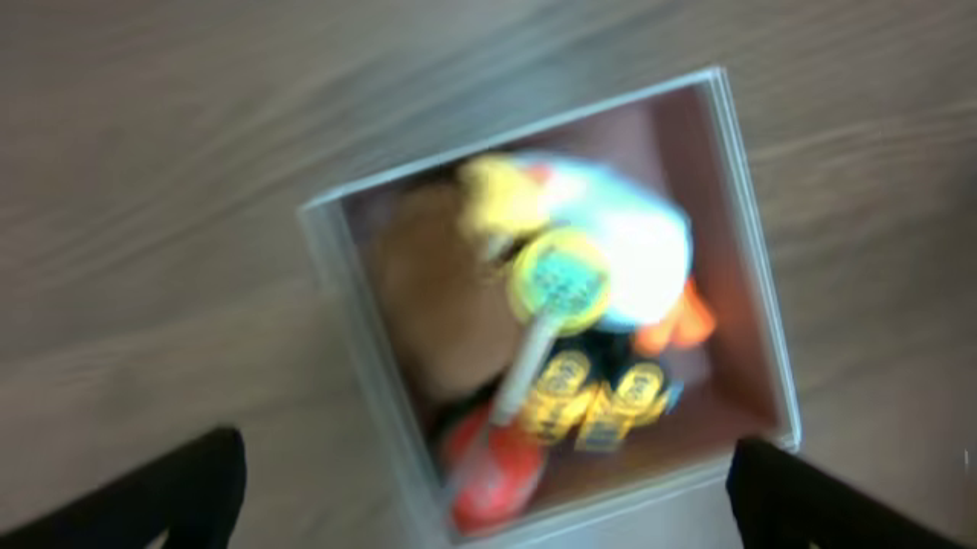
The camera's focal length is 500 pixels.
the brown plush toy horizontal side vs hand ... Left
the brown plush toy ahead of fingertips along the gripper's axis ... 5.3 inches
